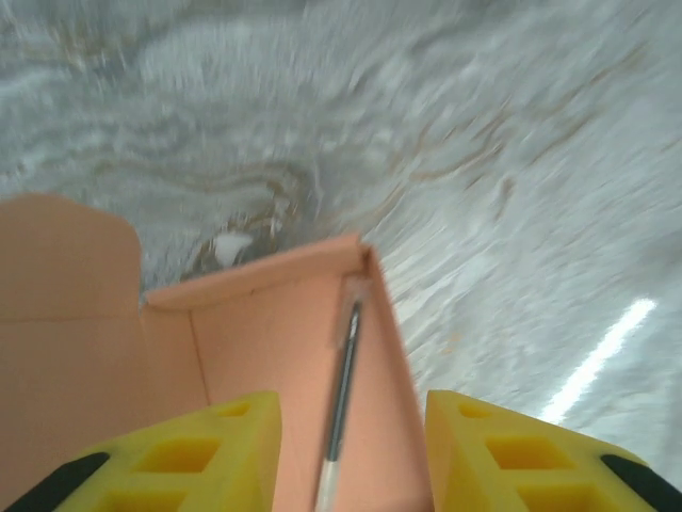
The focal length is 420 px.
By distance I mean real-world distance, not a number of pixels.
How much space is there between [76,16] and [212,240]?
0.168m

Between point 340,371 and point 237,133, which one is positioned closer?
point 340,371

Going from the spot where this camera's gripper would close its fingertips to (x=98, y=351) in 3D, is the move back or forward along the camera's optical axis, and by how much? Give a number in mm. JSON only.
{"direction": "forward", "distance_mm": 55}

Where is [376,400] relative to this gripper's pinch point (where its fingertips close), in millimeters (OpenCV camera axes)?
(14, 38, 120)

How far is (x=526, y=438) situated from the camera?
0.069 metres

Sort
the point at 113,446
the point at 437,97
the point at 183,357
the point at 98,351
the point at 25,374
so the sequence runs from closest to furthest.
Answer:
the point at 113,446 < the point at 25,374 < the point at 98,351 < the point at 183,357 < the point at 437,97

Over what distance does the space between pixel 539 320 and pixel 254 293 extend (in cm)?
14.9

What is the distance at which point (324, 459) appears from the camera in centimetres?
20.9

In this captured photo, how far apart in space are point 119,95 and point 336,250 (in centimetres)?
17.1

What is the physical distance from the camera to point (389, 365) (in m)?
0.214

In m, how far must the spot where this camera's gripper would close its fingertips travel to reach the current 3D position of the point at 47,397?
0.093

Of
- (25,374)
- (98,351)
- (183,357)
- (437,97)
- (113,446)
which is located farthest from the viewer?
(437,97)

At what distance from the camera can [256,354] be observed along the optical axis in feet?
0.720

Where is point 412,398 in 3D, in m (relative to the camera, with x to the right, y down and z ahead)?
(0.033, 0.070, 0.205)

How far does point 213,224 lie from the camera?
9.11 inches

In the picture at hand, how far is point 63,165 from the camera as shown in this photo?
24.3 centimetres

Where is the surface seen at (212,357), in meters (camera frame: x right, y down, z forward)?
(-0.071, 0.053, 0.221)

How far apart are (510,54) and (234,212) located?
176mm

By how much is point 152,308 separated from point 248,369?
0.059m

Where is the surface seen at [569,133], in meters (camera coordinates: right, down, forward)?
(0.119, -0.066, 0.222)

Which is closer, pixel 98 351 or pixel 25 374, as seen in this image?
pixel 25 374

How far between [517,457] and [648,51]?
24.9 centimetres

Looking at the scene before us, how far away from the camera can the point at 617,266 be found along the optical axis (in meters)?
0.212

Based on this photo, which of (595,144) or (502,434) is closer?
(502,434)

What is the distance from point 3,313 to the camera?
11.2cm

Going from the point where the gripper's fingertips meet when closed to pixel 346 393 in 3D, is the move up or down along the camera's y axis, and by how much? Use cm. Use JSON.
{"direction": "down", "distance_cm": 3.4}

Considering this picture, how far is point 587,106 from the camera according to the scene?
0.730ft
